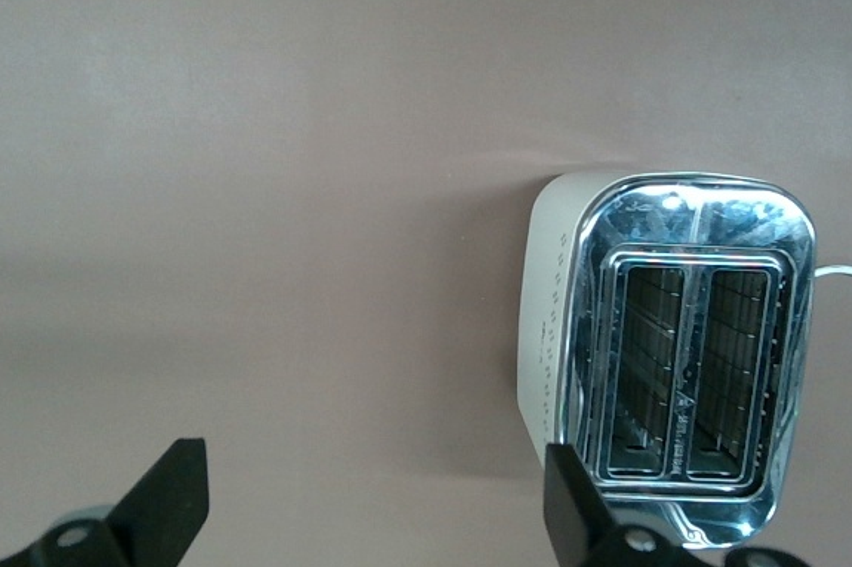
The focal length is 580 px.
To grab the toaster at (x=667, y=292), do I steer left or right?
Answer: Right
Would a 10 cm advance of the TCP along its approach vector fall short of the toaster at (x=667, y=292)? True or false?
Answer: True
